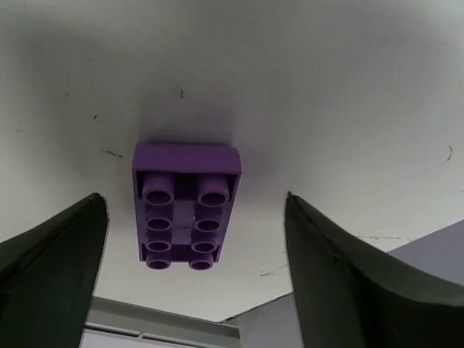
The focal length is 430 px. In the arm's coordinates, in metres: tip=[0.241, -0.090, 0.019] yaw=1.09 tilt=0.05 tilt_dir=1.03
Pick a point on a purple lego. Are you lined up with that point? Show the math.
Purple lego: pixel (186, 184)
Spot straight below the gripper: (194, 200)
Error right in the image ~ -0.002 m
Error up in the image ~ 0.018 m
Image right, in the arm's axes = (cos(yaw), sin(yaw)) = (cos(1.09), sin(1.09)) = (0.462, 0.887)
Image up, in the arm's axes = (-sin(yaw), cos(yaw)) = (-0.887, 0.462)
Move = error right * image right + error up * image up = -0.002 * (0.462, 0.887) + 0.018 * (-0.887, 0.462) = (-0.017, 0.007) m
Target = tip + move = (0.241, -0.090) + (-0.017, 0.007) = (0.224, -0.083) m
Length of the move = sqrt((-0.017)**2 + 0.007**2) = 0.018 m
Lined up (within 0.02 m)? 0.018 < 0.02, so yes
